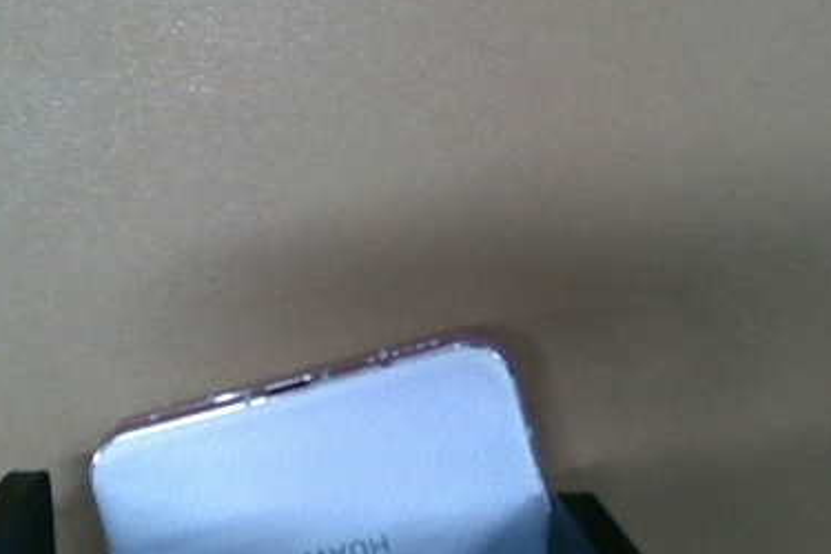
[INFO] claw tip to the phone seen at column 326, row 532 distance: 19 millimeters
